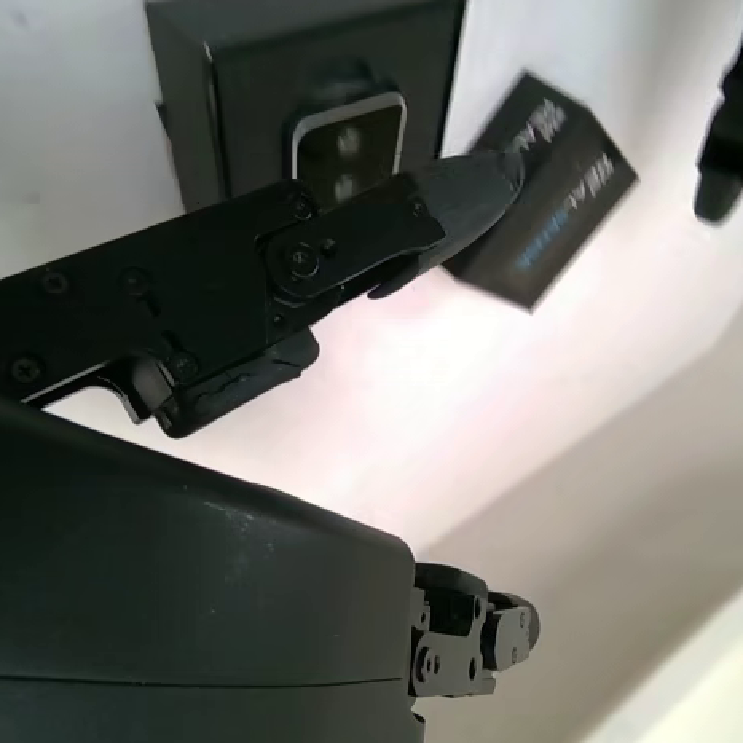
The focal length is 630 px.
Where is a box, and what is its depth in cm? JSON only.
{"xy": [268, 80], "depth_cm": 16.1}
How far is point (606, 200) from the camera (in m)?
0.34
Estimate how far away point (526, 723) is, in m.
0.60
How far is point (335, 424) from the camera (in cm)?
39.3
